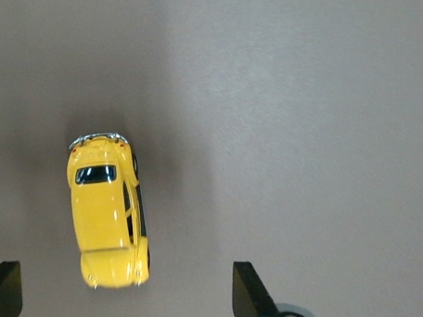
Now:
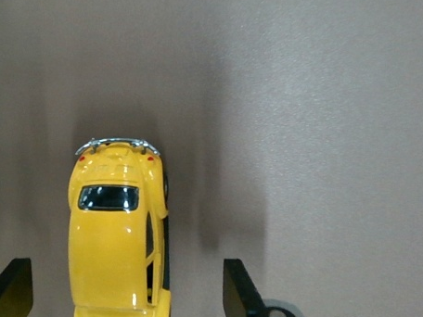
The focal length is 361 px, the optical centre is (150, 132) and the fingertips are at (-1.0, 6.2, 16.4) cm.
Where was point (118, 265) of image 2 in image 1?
[107, 221]
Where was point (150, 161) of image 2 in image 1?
[122, 147]
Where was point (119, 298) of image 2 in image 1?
[110, 243]
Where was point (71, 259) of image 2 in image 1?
[75, 220]
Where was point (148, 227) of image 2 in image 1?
[125, 191]
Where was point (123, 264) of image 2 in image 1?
[111, 220]
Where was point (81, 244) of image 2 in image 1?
[80, 209]
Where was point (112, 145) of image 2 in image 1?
[94, 139]
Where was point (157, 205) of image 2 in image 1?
[129, 176]
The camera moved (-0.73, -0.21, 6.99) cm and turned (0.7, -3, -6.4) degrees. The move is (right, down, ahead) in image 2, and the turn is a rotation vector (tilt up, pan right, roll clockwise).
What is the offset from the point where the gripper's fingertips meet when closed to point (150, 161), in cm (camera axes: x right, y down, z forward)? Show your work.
Match in image 1: (122, 147)
Lens distortion: small
Without the rotation = (122, 147) rotated by (-0.7, 3, 6.4) degrees = (139, 149)
Disparity in y = 149 - 161 = -12 px
Pixels from centre = 149 - 132 = 17 px
Depth = (focal length * move down - pixels from centre * move ahead) / disparity = (361 * (-0.21) - 17 * 6.99) / (-12) = (-75.81 - 118.83) / (-12) = -194.64 / (-12) = 16.2 cm
Right of the camera = (x - centre x) * depth / focal length = (150 - 150) * 16.2 / 361 = 0.0 cm
Down from the camera = (y - centre y) * depth / focal length = (161 - 132) * 16.2 / 361 = 1.3 cm
From the fingertips = (right, down, depth) - fingertips = (0.0, 1.3, 16.2) - (-1.0, 6.2, 16.4) = (1.0, -4.9, -0.2) cm
Between the fingers? no
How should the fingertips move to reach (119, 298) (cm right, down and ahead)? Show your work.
Match in image 1: (110, 243)
Lens distortion: small
Without the rotation = (110, 243) rotated by (-0.7, 3, 6.4) degrees = (117, 243)
Disparity in y = 243 - 298 = -55 px
Pixels from centre = 243 - 132 = 111 px
Depth = (focal length * move down - pixels from centre * move ahead) / disparity = (361 * (-0.21) - 111 * 6.99) / (-55) = (-75.81 - 775.89) / (-55) = -851.7 / (-55) = 15.5 cm
Right of the camera = (x - centre x) * depth / focal length = (119 - 150) * 15.5 / 361 = -1.3 cm
Down from the camera = (y - centre y) * depth / focal length = (298 - 132) * 15.5 / 361 = 7.1 cm
From the fingertips = (right, down, depth) - fingertips = (-1.3, 7.1, 15.5) - (-1.0, 6.2, 16.4) = (-0.3, 0.9, -0.9) cm
Between the fingers? yes
